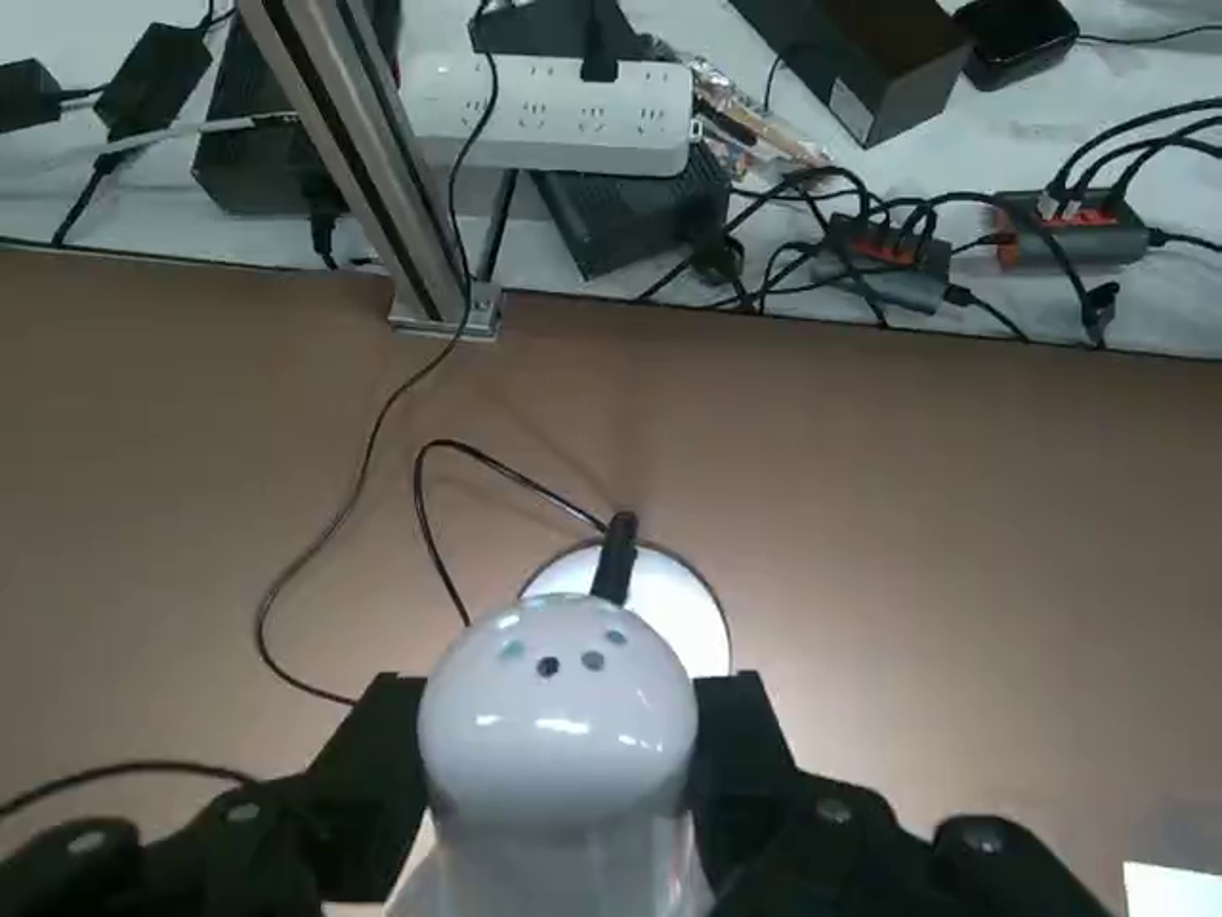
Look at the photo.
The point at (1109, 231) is 2.9 cm above the table.
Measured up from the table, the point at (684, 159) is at 6.4 cm.
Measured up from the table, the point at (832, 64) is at 3.6 cm.
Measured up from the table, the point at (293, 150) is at 5.4 cm.
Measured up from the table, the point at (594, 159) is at 6.9 cm.
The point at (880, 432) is 0.0 cm above the table.
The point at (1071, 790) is 0.0 cm above the table.
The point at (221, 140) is 5.2 cm above the table.
